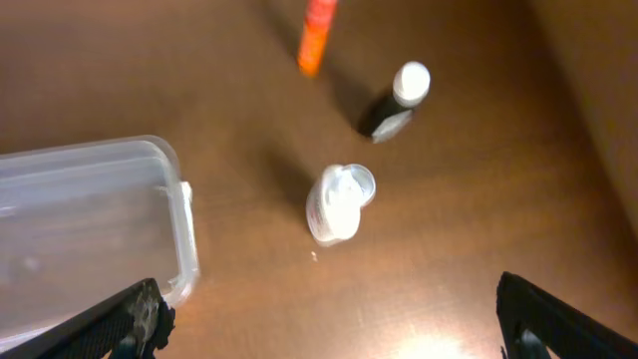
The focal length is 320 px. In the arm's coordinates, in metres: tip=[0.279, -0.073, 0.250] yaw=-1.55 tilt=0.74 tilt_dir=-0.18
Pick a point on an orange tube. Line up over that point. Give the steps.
Orange tube: pixel (320, 25)
Spot straight below the gripper: (272, 280)
Offset right in the picture ≈ 0.032 m
Offset up in the picture ≈ 0.253 m
Picture right, in the arm's axes = (cos(yaw), sin(yaw)) = (cos(-1.55), sin(-1.55)) = (0.021, -1.000)
Picture up, in the arm's axes = (-sin(yaw), cos(yaw)) = (1.000, 0.021)
Move = offset right × picture right + offset up × picture up = 0.032 × (0.021, -1.000) + 0.253 × (1.000, 0.021) = (0.254, -0.027) m
New position = tip + move = (0.279, -0.073) + (0.254, -0.027) = (0.533, -0.100) m
Distance to move = √(0.254² + (-0.027)²) = 0.255 m
Lined up already (within 0.02 m)? 0.255 ≥ 0.02, so no
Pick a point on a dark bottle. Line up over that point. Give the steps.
Dark bottle: pixel (389, 116)
Spot straight below the gripper: (272, 280)
Offset right in the picture ≈ 0.112 m
Offset up in the picture ≈ 0.169 m
Picture right, in the arm's axes = (cos(yaw), sin(yaw)) = (cos(-1.55), sin(-1.55)) = (0.021, -1.000)
Picture up, in the arm's axes = (-sin(yaw), cos(yaw)) = (1.000, 0.021)
Move = offset right × picture right + offset up × picture up = 0.112 × (0.021, -1.000) + 0.169 × (1.000, 0.021) = (0.171, -0.108) m
New position = tip + move = (0.279, -0.073) + (0.171, -0.108) = (0.450, -0.181) m
Distance to move = √(0.171² + (-0.108)²) = 0.202 m
Lined up already (within 0.02 m)? 0.202 ≥ 0.02, so no
